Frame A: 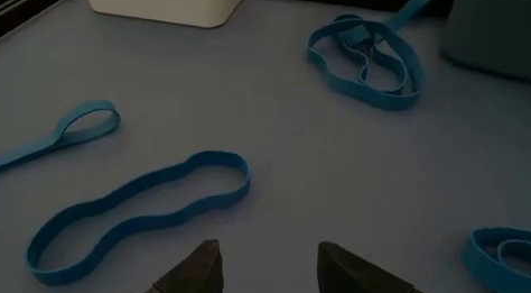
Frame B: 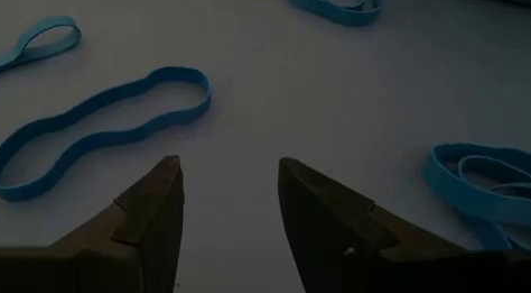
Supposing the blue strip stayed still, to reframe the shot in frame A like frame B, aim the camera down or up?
down
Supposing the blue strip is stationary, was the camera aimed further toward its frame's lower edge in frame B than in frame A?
yes
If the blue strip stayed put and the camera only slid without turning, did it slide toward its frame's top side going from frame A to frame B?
no
